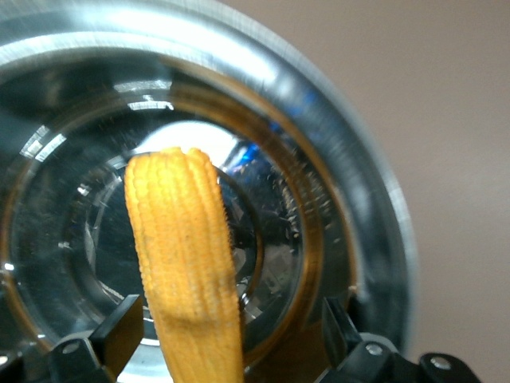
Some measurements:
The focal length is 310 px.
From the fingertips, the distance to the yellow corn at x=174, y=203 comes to 6 centimetres.
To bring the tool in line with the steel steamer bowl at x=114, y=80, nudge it left.
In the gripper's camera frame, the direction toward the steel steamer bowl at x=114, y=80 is up.
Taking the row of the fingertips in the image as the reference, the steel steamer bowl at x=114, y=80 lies above it.
